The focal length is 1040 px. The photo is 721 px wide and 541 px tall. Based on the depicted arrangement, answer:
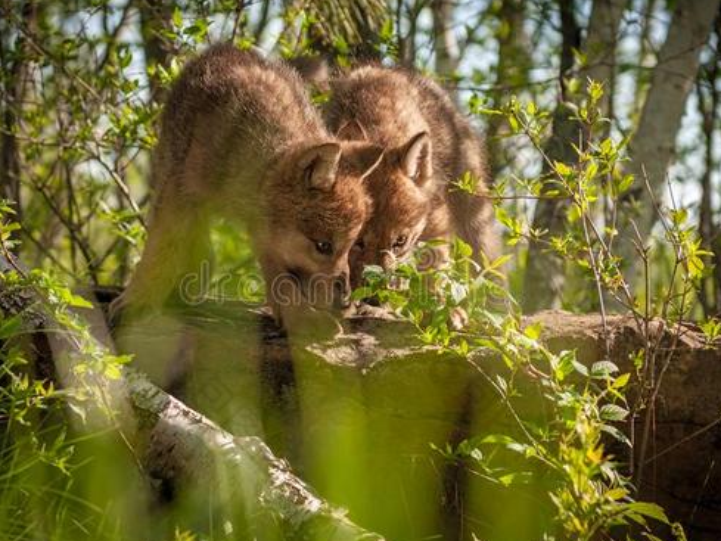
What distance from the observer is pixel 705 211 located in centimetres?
840

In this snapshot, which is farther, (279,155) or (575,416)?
(279,155)

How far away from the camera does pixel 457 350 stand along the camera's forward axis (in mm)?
3510

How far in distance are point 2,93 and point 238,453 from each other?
3823mm

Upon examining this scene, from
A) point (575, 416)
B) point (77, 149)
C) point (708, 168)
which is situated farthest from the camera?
point (708, 168)

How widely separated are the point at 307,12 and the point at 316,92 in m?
0.51

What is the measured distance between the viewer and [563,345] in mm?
4253

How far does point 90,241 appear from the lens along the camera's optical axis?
29.3 feet

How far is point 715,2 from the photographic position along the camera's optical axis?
6.70 metres

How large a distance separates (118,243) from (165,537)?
4188 millimetres

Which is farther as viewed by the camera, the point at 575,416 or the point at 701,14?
the point at 701,14

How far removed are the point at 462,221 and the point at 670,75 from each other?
1.87 metres

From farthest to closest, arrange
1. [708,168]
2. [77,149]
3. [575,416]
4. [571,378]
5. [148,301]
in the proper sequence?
[708,168] → [77,149] → [148,301] → [571,378] → [575,416]

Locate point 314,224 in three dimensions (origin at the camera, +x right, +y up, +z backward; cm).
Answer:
(-22, 22, -509)

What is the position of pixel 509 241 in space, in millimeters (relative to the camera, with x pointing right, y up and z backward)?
(559, 111, -3903)

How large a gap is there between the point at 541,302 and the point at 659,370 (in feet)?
9.02

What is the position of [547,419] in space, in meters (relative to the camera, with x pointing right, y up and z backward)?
(0.70, -0.56, -3.90)

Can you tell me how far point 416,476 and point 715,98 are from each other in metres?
5.40

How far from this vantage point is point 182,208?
520 centimetres

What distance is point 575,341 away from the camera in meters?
4.25

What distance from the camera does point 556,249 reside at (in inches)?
150

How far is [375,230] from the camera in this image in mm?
5317

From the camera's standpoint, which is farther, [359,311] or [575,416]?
[359,311]
